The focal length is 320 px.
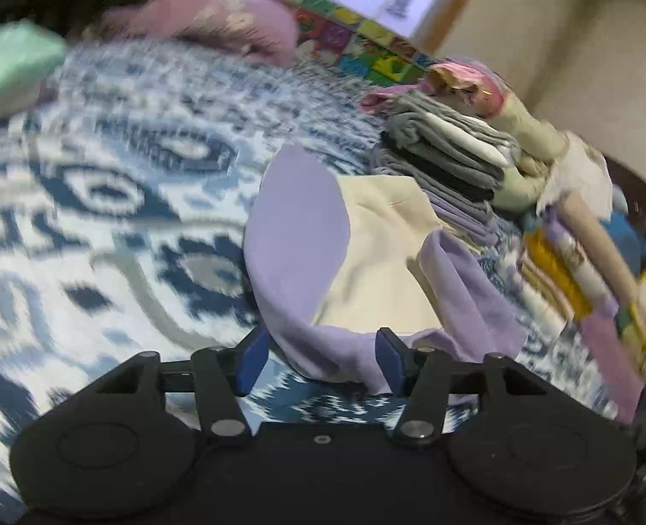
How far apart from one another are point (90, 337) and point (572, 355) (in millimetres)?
751

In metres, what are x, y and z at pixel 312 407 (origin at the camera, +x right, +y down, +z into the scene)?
(-0.008, 0.101, 0.208)

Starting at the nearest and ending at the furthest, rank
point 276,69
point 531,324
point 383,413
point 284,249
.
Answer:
1. point 383,413
2. point 284,249
3. point 531,324
4. point 276,69

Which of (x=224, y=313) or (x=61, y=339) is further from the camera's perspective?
(x=224, y=313)

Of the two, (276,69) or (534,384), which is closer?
(534,384)

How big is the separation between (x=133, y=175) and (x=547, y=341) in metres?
0.684

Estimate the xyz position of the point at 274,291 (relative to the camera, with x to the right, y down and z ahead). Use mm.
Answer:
(-38, 22, 245)

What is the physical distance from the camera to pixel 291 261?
28.4 centimetres

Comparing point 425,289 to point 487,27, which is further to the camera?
point 487,27

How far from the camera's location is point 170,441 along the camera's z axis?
0.167 feet

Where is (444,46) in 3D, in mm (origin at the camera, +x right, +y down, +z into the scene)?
(677, -1201, 1387)

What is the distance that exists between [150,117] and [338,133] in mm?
455

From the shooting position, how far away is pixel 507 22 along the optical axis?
122.6 cm

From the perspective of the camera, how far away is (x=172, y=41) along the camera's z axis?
0.868 metres

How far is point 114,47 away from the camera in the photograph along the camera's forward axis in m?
0.609

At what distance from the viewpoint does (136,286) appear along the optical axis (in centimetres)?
20.4

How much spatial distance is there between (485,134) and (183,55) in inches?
33.85

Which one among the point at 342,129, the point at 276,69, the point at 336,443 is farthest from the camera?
the point at 276,69

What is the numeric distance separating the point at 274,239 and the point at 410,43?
5.381ft

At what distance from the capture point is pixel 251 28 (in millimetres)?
911

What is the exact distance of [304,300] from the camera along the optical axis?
0.844 feet

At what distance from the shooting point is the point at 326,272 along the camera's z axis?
0.296 meters

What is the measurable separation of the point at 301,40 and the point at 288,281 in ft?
5.377
